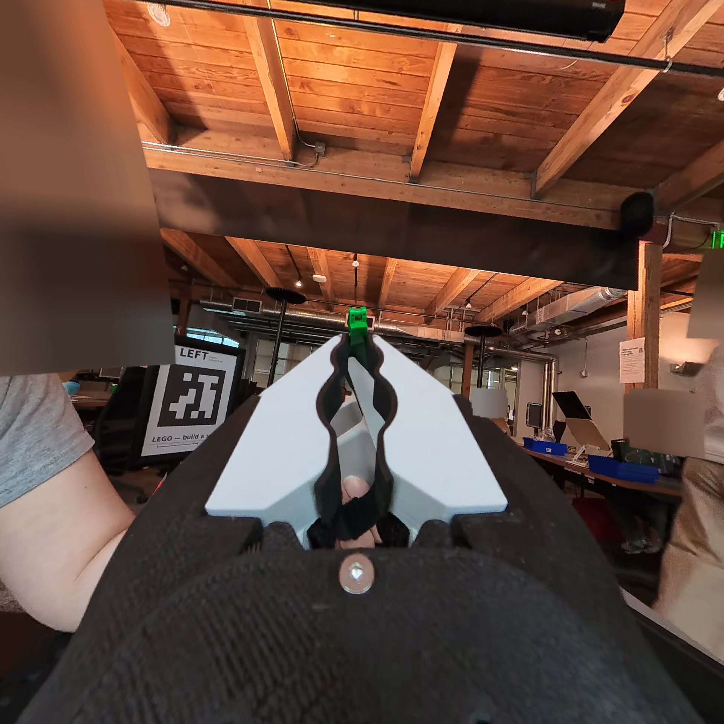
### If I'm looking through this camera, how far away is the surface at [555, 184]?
3.083 m

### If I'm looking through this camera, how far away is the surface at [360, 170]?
3.078 m

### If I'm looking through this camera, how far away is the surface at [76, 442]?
0.331 m

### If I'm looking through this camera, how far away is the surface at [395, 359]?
0.112 m

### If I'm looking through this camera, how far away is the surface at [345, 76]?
2.399 m

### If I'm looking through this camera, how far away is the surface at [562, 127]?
2.582 m

